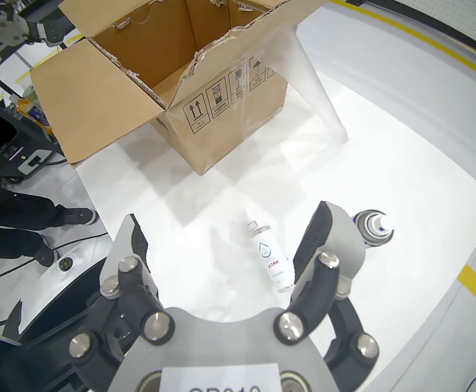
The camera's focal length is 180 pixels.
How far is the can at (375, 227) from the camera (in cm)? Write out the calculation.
True size ≈ 4.1 cm
Edge pixels: (366, 210), (384, 244)
Size in the image = sqrt((384 - 366)^2 + (244 - 210)^2) = 38 px
Distance = focal length * true size / size in the image = 180 * 4.1 / 38 = 19.4 cm
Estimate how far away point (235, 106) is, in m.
0.272
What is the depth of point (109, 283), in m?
0.077
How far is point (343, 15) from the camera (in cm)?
133.0
